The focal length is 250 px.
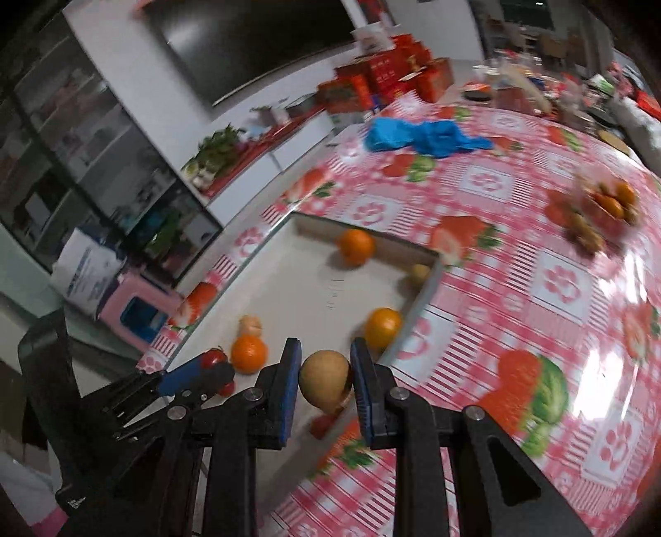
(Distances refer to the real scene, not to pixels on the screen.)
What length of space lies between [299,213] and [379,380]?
26.9 centimetres

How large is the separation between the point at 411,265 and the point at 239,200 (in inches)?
59.16

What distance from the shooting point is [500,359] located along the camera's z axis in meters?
0.167

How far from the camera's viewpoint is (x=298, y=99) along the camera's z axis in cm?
164.8

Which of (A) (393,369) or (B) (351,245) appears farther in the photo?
(B) (351,245)

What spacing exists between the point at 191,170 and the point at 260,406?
5.603 ft

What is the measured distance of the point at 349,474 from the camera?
16.2 centimetres

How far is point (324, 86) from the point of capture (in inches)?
57.50

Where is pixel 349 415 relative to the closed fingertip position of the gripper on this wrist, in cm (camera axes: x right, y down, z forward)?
(1.8, 6.2, 4.0)

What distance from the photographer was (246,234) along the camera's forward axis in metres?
0.340

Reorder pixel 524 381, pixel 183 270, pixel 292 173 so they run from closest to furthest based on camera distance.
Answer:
pixel 524 381
pixel 183 270
pixel 292 173

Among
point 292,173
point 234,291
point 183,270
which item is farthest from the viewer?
point 292,173

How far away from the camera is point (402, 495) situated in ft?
0.140

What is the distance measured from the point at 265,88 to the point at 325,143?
0.675 meters

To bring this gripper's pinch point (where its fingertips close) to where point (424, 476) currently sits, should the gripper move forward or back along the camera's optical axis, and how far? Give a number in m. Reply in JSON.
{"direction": "back", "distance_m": 0.086}

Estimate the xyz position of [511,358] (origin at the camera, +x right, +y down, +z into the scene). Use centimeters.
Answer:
(15.6, 6.3, 16.2)

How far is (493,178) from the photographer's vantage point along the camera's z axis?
27.4 cm

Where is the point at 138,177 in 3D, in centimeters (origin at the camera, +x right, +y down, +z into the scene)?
(-103.3, -58.7, 104.3)

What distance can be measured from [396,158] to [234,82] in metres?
1.615

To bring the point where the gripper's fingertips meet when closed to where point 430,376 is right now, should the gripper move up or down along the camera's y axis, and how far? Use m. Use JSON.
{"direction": "down", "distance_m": 0.041}

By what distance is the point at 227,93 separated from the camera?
1.261m

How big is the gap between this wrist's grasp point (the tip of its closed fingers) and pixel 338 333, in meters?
0.112

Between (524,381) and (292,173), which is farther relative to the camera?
(292,173)

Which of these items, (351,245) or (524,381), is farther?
(351,245)

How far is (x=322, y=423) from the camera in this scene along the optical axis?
0.588 feet

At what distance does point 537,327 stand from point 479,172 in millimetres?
238

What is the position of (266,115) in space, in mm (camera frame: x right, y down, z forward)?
(-422, -1235, 1544)
